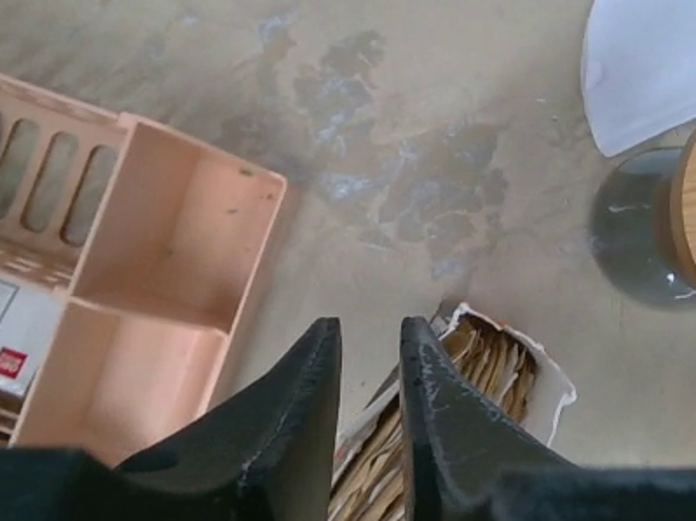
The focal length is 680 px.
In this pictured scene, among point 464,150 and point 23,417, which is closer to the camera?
point 23,417

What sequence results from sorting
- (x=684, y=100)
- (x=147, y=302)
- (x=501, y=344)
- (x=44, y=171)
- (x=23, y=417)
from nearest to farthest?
(x=501, y=344) < (x=23, y=417) < (x=147, y=302) < (x=684, y=100) < (x=44, y=171)

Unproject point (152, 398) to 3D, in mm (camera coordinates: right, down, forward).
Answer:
(-100, 70, 363)

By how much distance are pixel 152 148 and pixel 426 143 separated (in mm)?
146

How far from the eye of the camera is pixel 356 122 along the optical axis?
38.1 centimetres

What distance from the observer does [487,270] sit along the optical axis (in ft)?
1.221

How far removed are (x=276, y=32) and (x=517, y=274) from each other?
0.194 meters

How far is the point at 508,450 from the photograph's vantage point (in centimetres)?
7.9

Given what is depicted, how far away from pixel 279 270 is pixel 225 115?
0.093 m

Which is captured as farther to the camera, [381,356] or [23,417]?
[381,356]

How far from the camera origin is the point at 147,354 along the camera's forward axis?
1.191ft

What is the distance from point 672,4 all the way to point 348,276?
9.54 inches

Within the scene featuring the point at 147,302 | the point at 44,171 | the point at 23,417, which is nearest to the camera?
the point at 23,417

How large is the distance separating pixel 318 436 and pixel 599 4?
351mm

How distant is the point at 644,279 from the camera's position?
0.364 m

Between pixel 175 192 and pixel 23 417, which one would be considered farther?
pixel 175 192

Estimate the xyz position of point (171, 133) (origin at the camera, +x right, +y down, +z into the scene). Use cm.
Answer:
(-7.7, -5.6, 30.3)

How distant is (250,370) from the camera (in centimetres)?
38.2

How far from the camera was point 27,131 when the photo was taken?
39.5 centimetres

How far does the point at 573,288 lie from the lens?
367 mm

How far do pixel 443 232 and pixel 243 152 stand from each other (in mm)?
121

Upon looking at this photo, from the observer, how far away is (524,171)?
371 millimetres

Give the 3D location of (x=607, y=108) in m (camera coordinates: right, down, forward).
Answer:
(0.147, -0.086, 0.367)
